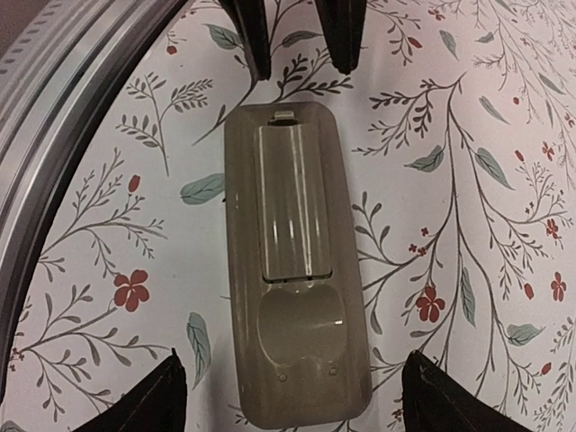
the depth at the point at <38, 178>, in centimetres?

13.0

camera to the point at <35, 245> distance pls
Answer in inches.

4.7

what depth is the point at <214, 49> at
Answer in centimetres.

15.8

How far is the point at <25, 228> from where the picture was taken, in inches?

4.8

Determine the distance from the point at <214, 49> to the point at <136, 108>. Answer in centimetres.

5.7

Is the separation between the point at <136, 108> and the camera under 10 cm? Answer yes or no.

no

